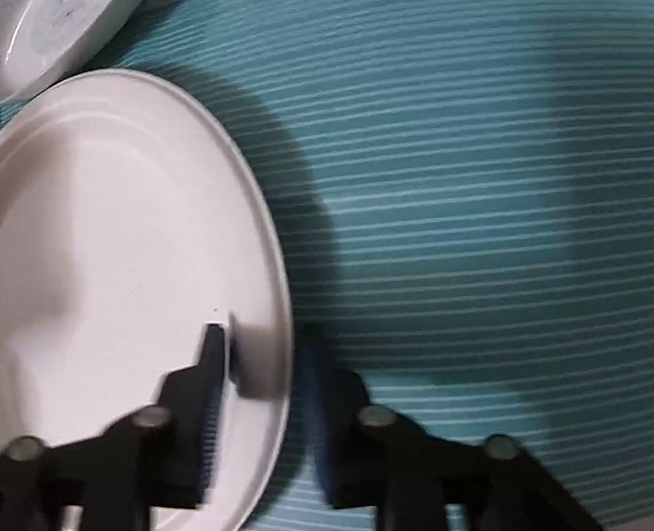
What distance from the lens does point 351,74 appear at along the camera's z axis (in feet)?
0.459

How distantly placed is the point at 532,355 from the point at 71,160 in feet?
0.661

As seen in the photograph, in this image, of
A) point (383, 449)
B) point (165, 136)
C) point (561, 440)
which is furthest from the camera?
point (165, 136)

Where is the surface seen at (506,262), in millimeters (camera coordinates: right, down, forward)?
(55, 0, 121)

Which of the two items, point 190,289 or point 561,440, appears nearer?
point 561,440

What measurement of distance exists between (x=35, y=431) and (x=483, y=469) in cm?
19.5

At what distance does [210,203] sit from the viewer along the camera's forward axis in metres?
0.129

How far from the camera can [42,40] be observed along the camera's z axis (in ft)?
0.642

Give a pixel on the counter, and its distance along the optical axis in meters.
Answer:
(500, 139), 0.124 meters

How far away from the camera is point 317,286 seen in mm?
135

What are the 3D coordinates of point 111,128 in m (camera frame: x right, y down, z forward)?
(-0.089, -0.057, 0.152)

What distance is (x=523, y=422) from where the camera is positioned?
11.4cm

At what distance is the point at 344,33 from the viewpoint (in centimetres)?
14.2

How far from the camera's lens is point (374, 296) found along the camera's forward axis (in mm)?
130

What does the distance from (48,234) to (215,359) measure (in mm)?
124

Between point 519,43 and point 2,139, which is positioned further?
point 2,139

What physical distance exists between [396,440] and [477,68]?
12.0 cm

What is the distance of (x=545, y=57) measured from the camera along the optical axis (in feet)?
0.398
